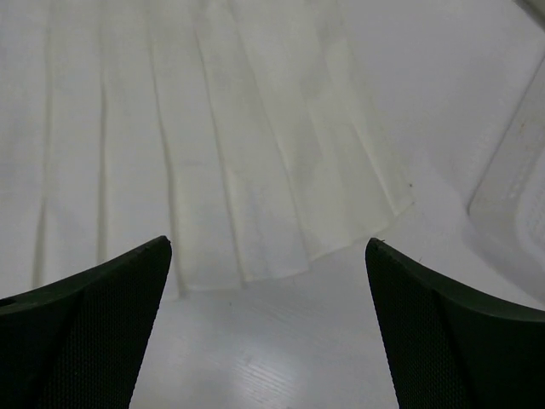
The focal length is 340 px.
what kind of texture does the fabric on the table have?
It has long parallel folds or pleats running along it.
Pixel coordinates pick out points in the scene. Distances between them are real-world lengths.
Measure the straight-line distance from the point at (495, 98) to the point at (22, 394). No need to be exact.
516mm
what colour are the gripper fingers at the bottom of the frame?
The gripper fingers are black.
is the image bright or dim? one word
Dim
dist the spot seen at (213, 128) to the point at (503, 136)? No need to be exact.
372mm
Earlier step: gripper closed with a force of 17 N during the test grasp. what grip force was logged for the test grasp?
17 N
